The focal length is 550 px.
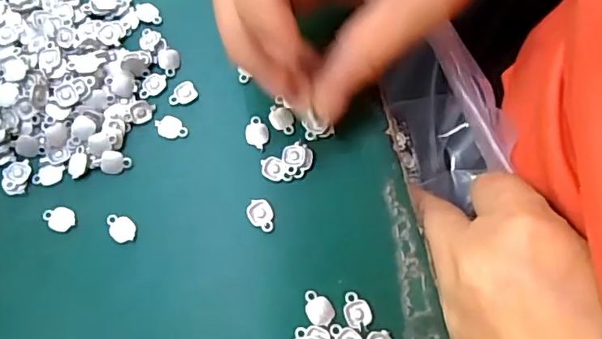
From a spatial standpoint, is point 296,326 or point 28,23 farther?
point 28,23

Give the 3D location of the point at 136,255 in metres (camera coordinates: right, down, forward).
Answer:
(-0.066, 0.035, 0.216)

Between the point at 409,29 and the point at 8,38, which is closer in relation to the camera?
the point at 409,29

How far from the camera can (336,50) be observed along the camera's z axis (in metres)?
0.20

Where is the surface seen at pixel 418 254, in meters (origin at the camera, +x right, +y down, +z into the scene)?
(0.046, 0.033, 0.222)

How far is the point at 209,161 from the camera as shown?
23.0 cm

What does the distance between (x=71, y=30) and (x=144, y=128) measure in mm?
58

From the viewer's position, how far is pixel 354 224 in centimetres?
22.3

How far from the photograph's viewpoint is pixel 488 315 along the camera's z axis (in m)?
0.19

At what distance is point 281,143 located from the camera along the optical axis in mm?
232

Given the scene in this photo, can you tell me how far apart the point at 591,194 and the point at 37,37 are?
9.06 inches

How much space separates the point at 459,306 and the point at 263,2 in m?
0.13

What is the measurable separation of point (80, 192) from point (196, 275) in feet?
0.20

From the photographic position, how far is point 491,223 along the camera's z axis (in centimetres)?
20.4

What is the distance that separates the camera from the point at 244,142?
233 millimetres

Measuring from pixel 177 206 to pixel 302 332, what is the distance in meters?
0.07

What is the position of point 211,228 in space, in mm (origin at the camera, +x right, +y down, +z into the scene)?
(-37, 24, 221)

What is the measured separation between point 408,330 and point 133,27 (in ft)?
0.58

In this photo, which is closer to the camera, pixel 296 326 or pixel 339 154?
pixel 296 326

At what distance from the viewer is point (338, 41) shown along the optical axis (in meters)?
0.20

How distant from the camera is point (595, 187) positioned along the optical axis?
0.658 ft
